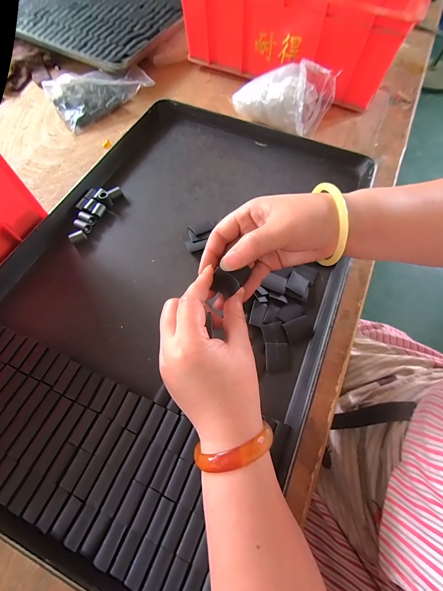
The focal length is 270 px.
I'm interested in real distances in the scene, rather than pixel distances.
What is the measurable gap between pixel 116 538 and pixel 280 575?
0.462 ft

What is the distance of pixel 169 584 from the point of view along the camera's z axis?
0.705ft

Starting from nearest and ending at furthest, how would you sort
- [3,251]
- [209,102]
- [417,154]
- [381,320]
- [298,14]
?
[3,251] → [298,14] → [209,102] → [381,320] → [417,154]

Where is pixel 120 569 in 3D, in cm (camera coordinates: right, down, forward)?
(-8.3, 22.4, 21.8)

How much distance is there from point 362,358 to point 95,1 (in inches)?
36.69

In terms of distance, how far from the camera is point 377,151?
0.481 metres

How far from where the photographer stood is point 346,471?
328 mm

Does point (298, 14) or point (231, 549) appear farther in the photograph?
point (298, 14)

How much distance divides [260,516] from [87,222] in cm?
38.6

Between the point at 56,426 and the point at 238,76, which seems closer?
the point at 56,426

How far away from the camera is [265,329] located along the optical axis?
0.312 m

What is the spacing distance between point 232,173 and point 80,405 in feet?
1.246

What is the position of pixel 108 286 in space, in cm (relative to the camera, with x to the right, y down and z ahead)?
(-14.5, -1.1, 34.3)

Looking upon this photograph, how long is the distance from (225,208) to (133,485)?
0.349 metres

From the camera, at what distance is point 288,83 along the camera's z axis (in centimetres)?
40.0

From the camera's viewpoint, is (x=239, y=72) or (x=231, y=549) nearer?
(x=231, y=549)

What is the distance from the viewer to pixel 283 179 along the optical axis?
42.6 centimetres

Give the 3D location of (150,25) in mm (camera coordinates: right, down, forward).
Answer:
(-151, -574, 568)

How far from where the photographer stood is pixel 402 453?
0.286 metres

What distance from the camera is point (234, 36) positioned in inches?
19.32

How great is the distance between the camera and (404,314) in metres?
1.144

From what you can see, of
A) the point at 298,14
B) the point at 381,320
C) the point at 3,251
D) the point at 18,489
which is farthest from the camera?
the point at 381,320

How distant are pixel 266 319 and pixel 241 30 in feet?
1.732
